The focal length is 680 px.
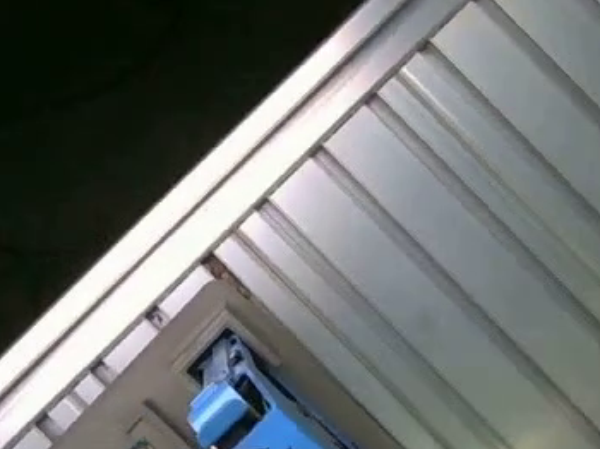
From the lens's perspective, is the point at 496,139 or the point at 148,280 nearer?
the point at 148,280

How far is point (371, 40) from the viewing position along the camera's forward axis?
0.361 m

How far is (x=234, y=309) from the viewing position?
0.337 metres

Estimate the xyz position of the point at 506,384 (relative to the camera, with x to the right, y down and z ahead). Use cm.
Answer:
(10.5, 8.3, 36.3)

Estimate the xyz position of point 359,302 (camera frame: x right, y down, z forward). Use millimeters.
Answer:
(30, 40, 356)

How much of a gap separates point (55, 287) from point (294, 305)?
875 millimetres

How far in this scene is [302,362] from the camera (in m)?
0.343

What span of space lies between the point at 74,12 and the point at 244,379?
107.8 centimetres

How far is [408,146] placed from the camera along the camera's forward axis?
36.4 centimetres

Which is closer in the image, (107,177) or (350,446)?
(350,446)

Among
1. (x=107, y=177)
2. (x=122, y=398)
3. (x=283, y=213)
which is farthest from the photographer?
(x=107, y=177)

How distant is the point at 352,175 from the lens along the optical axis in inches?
14.08

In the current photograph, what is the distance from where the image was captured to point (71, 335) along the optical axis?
335mm

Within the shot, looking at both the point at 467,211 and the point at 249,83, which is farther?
the point at 249,83

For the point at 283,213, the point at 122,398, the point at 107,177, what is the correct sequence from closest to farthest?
the point at 122,398
the point at 283,213
the point at 107,177

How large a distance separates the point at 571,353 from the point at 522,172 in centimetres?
9.7

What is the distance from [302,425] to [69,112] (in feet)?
3.402

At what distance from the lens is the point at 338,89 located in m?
0.358

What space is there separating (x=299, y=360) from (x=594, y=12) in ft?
0.784

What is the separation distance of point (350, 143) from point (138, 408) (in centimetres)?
17.1

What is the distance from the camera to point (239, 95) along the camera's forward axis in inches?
46.26

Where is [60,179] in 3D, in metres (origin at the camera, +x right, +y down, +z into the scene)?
(-0.409, -0.078, 1.123)

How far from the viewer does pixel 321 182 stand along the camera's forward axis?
1.164ft
